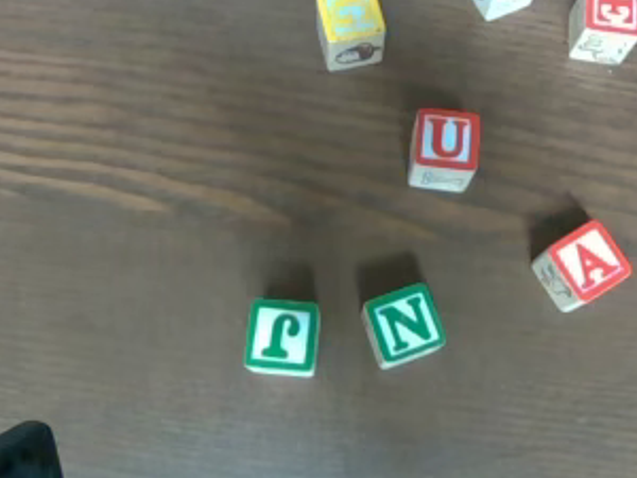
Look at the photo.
Does the green-lettered cube seen at 283,323 measure less than 6 cm from side to side? -> yes
Which of the yellow-faced cube seen at 349,5 or the green-lettered cube seen at 283,323 is the shorter distance from the camera? -> the green-lettered cube
Can you tell how far the red-faced cube seen at 580,268 is from the camera (cm)? -> 31.6 cm
